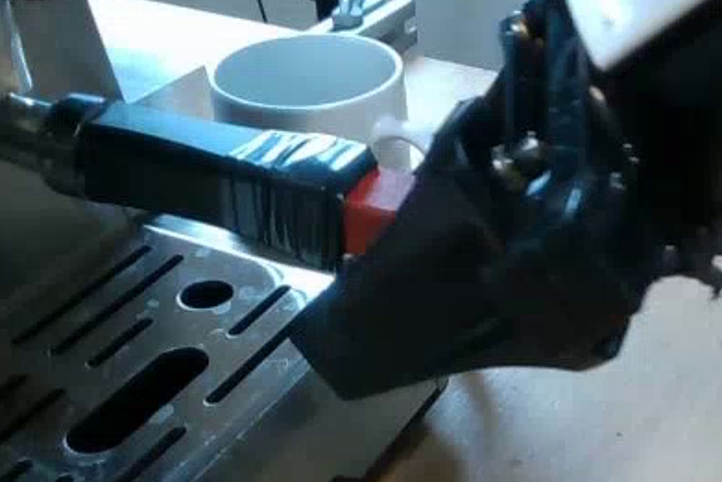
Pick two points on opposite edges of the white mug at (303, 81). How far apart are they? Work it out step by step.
Actual size ~ 8.2 cm
Edge pixels: (224, 60), (405, 110)
Size in pixels = sqrt((405 - 224)**2 + (110 - 60)**2) = 188 px
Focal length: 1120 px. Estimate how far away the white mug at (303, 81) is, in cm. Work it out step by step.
Depth = focal length * actual size / size in pixels = 1120 * 8.2 / 188 = 48.9 cm
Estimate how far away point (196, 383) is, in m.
0.361
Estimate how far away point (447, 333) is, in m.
0.259
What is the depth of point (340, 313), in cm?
27.2
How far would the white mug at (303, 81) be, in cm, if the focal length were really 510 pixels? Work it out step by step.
Depth = focal length * actual size / size in pixels = 510 * 8.2 / 188 = 22.2 cm
